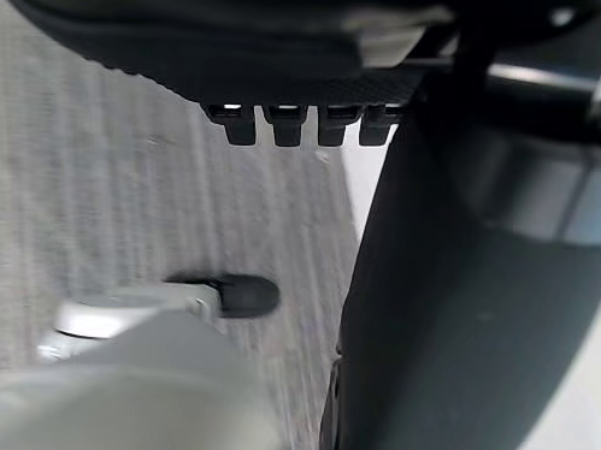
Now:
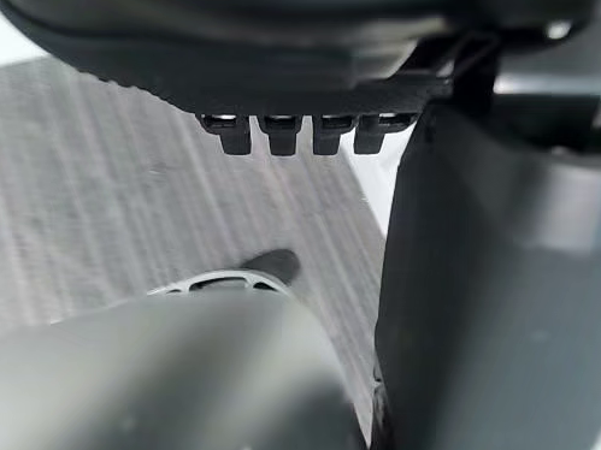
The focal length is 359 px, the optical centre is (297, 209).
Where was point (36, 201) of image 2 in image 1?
[19, 140]
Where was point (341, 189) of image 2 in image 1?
[333, 207]
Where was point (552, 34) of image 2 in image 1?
moved
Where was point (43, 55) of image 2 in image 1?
out of view
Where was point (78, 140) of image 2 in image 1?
[80, 87]
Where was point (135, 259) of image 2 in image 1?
[110, 226]
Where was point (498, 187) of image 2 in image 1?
on the gripper
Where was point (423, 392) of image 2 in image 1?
on the gripper
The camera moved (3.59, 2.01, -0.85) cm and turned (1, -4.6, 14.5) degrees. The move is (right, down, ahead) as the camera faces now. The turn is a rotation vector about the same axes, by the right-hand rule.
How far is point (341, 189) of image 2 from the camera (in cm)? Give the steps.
In image 1: (333, 207)
Lens distortion: small
Without the rotation = (333, 207) rotated by (-1, 4.6, -14.5) degrees = (361, 201)
Parallax in x = 361 − 341 = 20 px
Pixels from centre = 361 − 297 = 64 px
Depth = (focal length × move right − pixels from centre × move ahead) / parallax = (359 × 3.59 − 64 × (-0.85)) / 20 = (1288.81 − (-54.4)) / 20 = 1343.21 / 20 = 67.2 cm
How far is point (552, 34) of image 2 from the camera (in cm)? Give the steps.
In image 1: it moved, so can't triangulate
Depth by eye ≈ 4.4 cm
